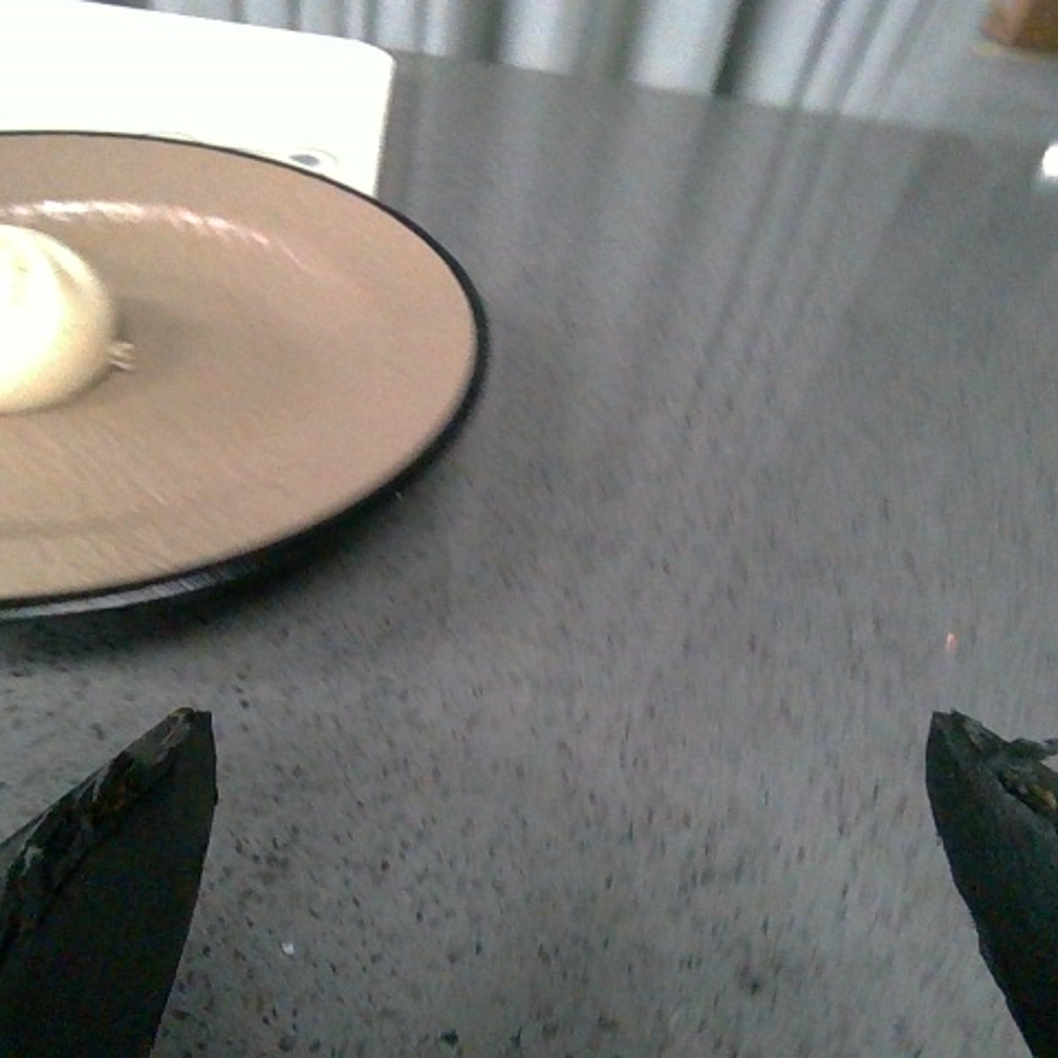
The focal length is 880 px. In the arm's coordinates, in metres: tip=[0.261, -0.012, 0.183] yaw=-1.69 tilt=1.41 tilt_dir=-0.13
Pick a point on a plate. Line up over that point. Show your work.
Plate: at (303, 325)
Going straight down, the gripper lands at: (478, 1045)
Error right in the picture ≈ -0.060 m
Error up in the picture ≈ 0.191 m
Picture right, in the arm's axes = (cos(yaw), sin(yaw)) = (cos(-1.69), sin(-1.69)) = (-0.119, -0.993)
Picture up, in the arm's axes = (-sin(yaw), cos(yaw)) = (0.993, -0.119)
Move = error right · picture right + error up · picture up = -0.060 · (-0.119, -0.993) + 0.191 · (0.993, -0.119) = (0.197, 0.037) m
Target = tip + move = (0.261, -0.012) + (0.197, 0.037) = (0.458, 0.025) m
Distance to move = √(0.197² + 0.037²) = 0.200 m
Lined up already (within 0.02 m)? 0.200 ≥ 0.02, so no
